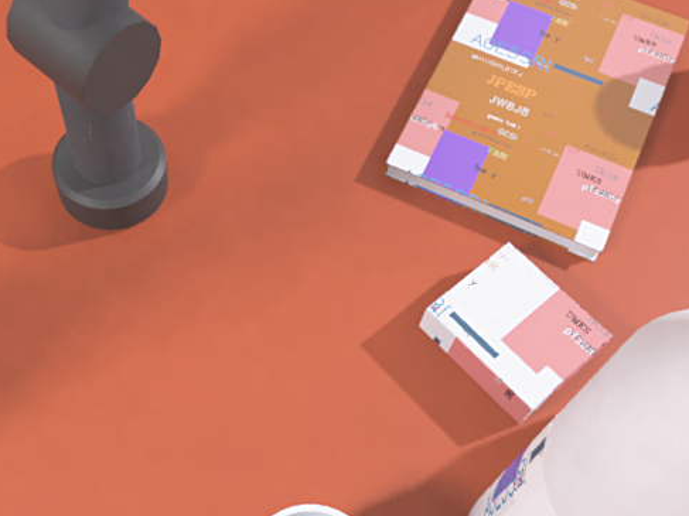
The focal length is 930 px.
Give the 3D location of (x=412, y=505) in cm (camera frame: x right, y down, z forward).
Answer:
(4.0, 14.7, 55.5)

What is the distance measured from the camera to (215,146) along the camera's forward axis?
26.20 inches

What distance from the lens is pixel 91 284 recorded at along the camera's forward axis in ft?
1.973

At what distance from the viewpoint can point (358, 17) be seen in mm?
738

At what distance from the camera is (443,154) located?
26.15 inches

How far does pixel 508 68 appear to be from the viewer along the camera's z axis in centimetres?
70.8

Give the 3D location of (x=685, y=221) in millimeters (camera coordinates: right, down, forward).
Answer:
(234, -25, 675)

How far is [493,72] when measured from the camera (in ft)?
2.312

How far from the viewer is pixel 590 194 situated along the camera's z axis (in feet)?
2.166

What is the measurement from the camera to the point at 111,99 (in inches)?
20.16

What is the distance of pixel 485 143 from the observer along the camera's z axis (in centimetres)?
67.3
